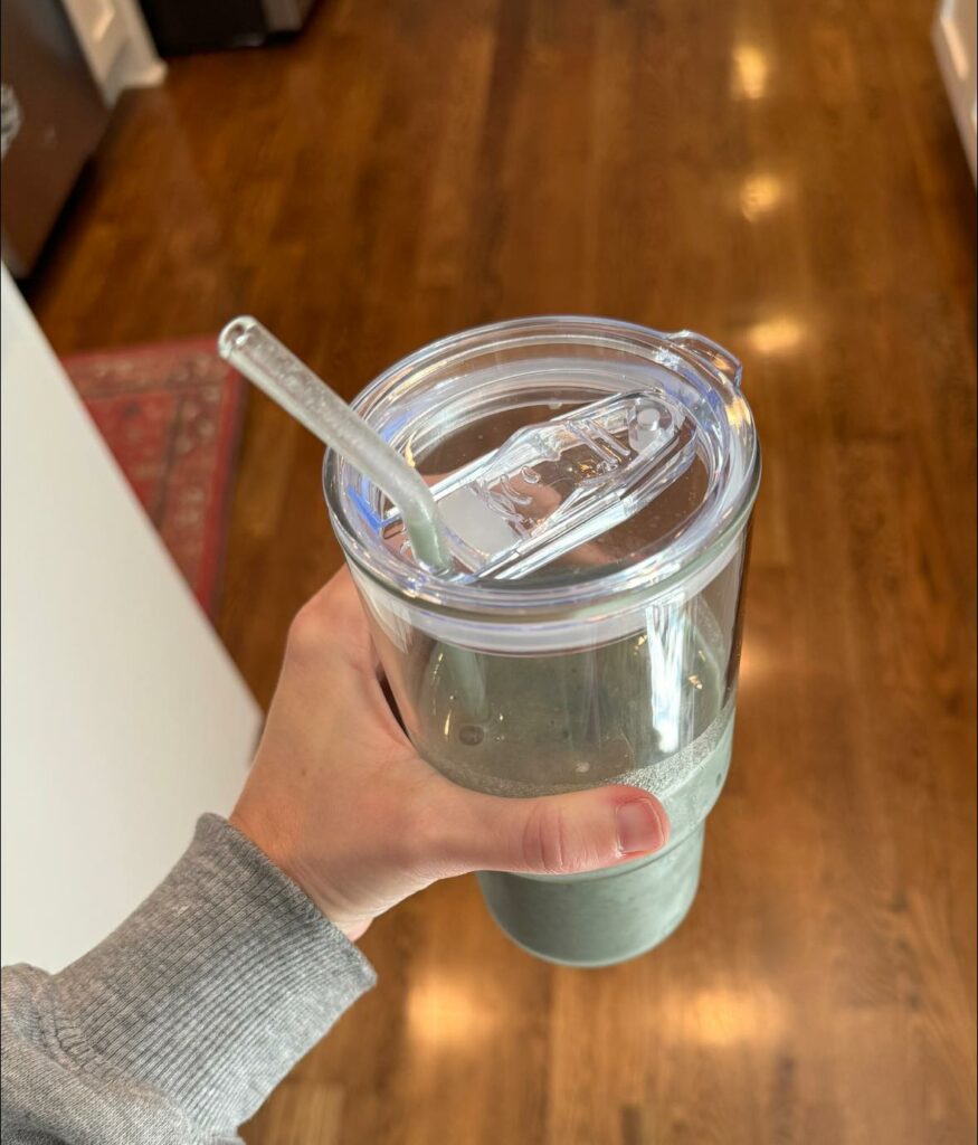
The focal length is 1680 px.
<question>Looking at the picture, what's the actual width of the ribbed cuff near 211,983? Roughly is fine.</question>
<answer>Around 8 centimeters.</answer>
<question>What's the spatial distance between the lid flip tab near 560,483 and the ribbed cuff near 211,983? Roughly is fine.</question>
<answer>Around 18 centimeters.</answer>
<question>How far does the camera sit from the green smoothie near 590,746? Roughly is fine.</question>
<answer>Around 42 centimeters.</answer>
<question>Hey, how wide's the green smoothie near 590,746? Roughly is fine.</question>
<answer>Around 8 centimeters.</answer>
<question>how big is the lid flip tab near 560,483 lengthwise
Roughly is fine.</question>
<answer>Around 7 centimeters.</answer>
<question>The clear plastic lid near 554,465 or the ribbed cuff near 211,983: which one is farther away from the camera?</question>
<answer>The ribbed cuff.</answer>
<question>Compute the norm of the vector from the clear plastic lid near 554,465 to the green smoothie near 590,746. Roughly is fine.</question>
<answer>Around 7 centimeters.</answer>
